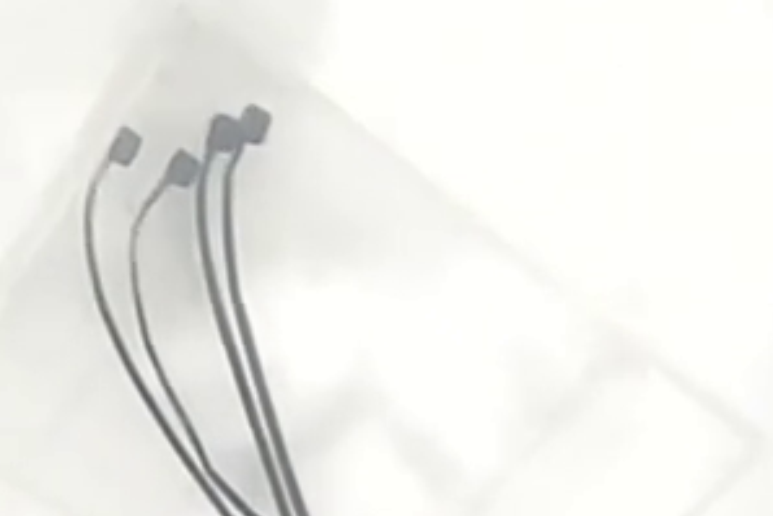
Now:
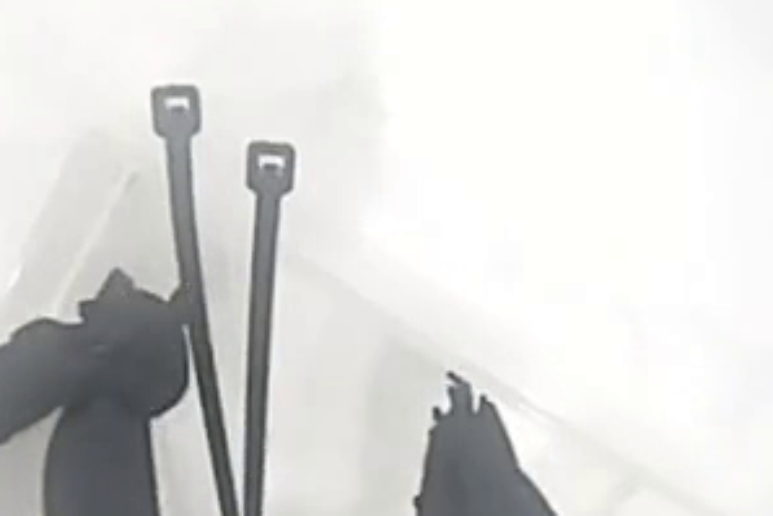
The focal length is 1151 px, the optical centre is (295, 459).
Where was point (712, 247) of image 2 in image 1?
[747, 135]
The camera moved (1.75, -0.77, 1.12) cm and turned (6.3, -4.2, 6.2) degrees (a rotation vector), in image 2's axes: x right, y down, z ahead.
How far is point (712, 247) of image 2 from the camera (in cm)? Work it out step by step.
Match in image 1: (747, 135)
Lens distortion: small
Without the rotation = (747, 135) rotated by (-6.3, 4.2, -6.2) degrees = (802, 209)
Parallax in x = 802 − 712 = 90 px
Pixels from centre = 802 − 295 = 507 px
Depth = (focal length × move right − pixels from centre × move ahead) ÷ parallax = (1151 × 1.75 − 507 × 1.12) ÷ 90 = (2014.25 − 567.84) ÷ 90 = 1446.41 ÷ 90 = 16.1 cm
